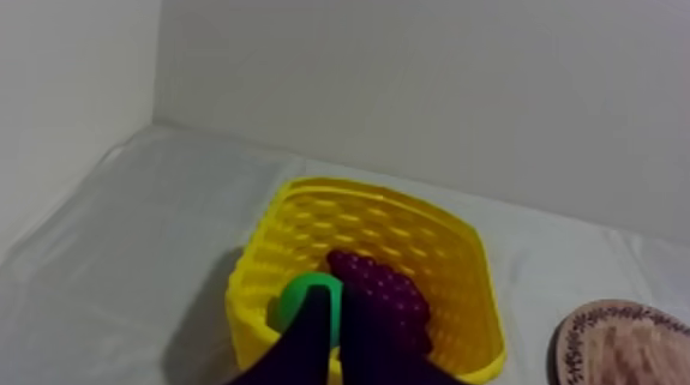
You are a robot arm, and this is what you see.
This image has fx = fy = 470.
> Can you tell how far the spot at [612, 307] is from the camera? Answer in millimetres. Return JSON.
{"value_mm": 522}
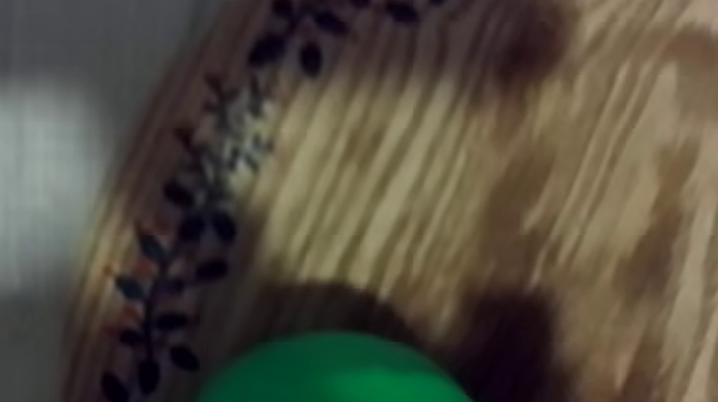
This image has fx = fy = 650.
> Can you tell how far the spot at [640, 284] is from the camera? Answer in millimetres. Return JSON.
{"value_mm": 162}
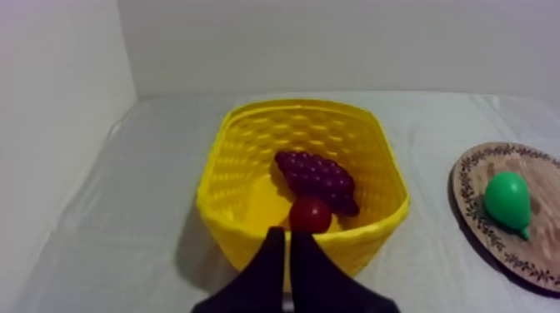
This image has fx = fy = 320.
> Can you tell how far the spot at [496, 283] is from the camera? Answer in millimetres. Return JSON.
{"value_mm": 295}
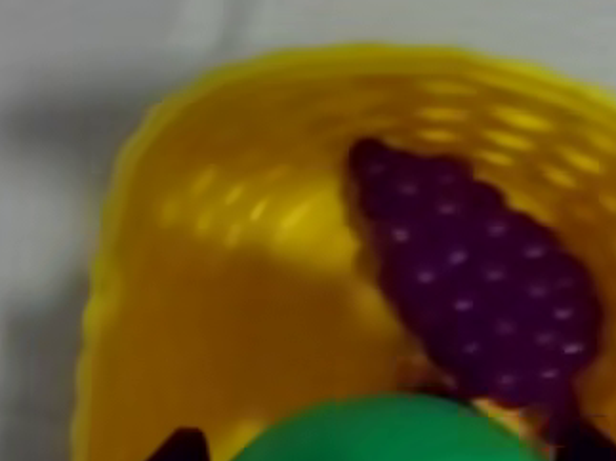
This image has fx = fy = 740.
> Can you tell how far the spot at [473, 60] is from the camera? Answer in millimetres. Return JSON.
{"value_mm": 222}
